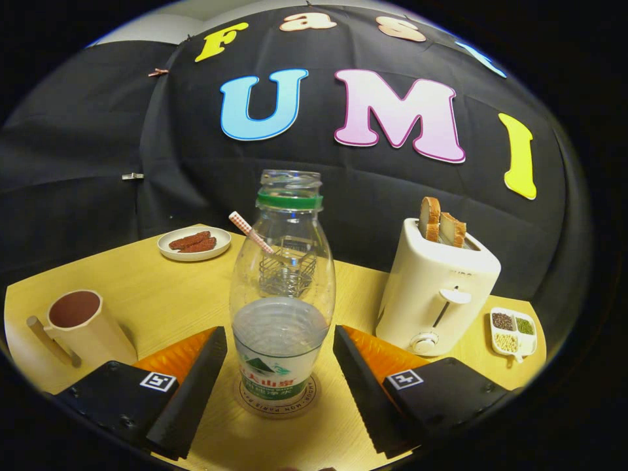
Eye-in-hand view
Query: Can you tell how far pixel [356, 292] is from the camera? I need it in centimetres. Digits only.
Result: 39.5
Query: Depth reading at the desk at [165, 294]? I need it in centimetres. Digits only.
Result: 31.3
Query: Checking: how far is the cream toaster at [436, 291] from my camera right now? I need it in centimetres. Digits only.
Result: 18.6
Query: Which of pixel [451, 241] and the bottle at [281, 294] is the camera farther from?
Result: pixel [451, 241]
